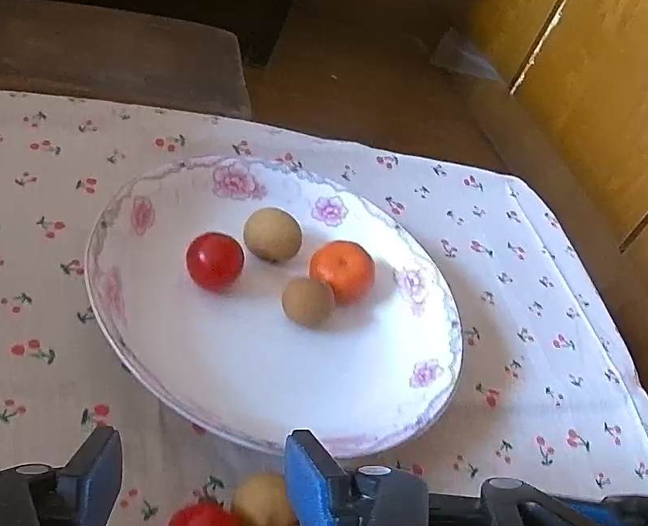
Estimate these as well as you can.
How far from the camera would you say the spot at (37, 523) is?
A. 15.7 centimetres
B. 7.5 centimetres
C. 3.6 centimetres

B. 7.5 centimetres

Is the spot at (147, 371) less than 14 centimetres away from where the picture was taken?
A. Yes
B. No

B. No

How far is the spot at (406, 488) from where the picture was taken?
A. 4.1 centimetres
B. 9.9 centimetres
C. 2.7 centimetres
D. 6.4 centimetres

B. 9.9 centimetres

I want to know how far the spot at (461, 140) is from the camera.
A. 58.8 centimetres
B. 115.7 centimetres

B. 115.7 centimetres

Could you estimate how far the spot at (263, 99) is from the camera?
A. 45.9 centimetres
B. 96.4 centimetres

B. 96.4 centimetres

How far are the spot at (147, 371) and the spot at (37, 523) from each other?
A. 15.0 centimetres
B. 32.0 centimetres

A. 15.0 centimetres

